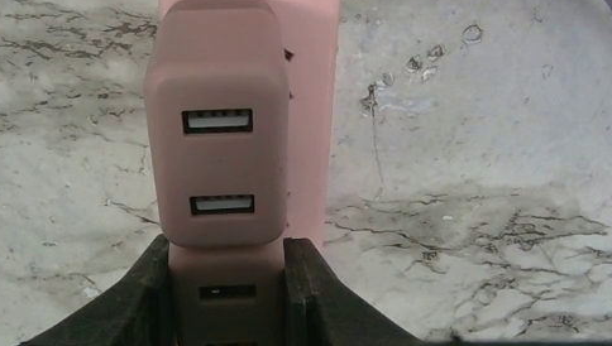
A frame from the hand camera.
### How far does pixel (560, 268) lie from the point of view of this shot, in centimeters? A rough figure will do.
Around 22 cm

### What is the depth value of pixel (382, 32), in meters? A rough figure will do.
Around 0.17 m

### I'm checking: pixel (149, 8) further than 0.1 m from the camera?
Yes

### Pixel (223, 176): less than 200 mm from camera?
Yes

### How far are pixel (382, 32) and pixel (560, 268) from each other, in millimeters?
Around 125 mm

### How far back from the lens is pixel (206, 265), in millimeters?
Around 115 mm

